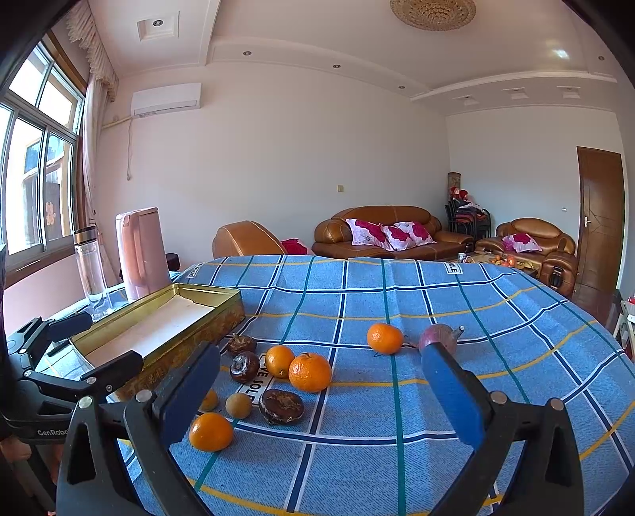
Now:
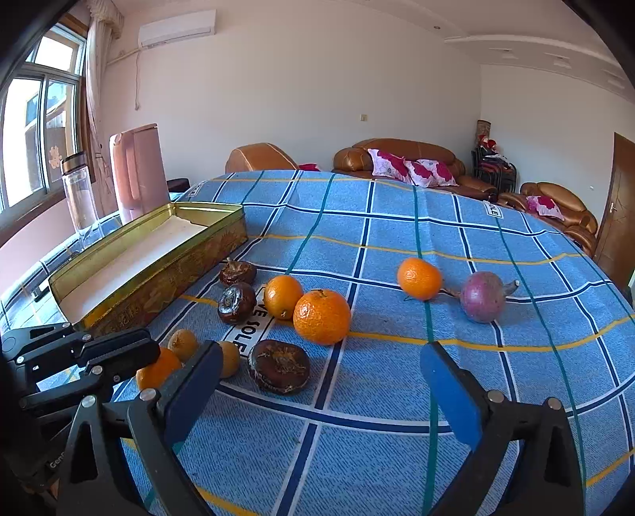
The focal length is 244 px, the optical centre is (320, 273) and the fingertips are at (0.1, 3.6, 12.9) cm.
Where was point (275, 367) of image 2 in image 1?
[279, 405]
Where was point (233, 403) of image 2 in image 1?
[249, 435]
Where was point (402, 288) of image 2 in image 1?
[371, 347]
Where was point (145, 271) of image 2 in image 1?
[165, 344]
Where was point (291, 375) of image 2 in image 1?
[291, 410]
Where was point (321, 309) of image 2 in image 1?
[308, 366]
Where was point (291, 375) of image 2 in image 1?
[290, 410]
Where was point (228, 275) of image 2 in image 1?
[234, 346]
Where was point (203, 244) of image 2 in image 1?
[211, 323]
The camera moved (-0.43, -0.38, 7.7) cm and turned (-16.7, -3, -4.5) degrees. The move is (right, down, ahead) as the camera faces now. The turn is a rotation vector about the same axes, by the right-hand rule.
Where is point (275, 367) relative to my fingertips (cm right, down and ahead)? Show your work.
Same point in image 1: (279, 405)
Lens distortion: too large to triangulate
Depth by eye ≈ 14.0 cm
Right of the camera ≈ -2.7 cm
Down from the camera ≈ 5.8 cm
Offset = (right, down, depth) − fingertips = (-2.7, 5.8, 14.0) − (0.1, 3.6, 12.9) = (-2.8, 2.2, 1.1) cm
Between the fingers? no
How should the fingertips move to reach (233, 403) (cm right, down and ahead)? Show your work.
Same point in image 1: (249, 435)
Lens distortion: too large to triangulate
Depth by eye ≈ 14.2 cm
Right of the camera ≈ -5.9 cm
Down from the camera ≈ 8.9 cm
Offset = (right, down, depth) − fingertips = (-5.9, 8.9, 14.2) − (0.1, 3.6, 12.9) = (-6.0, 5.3, 1.3) cm
Between the fingers? no
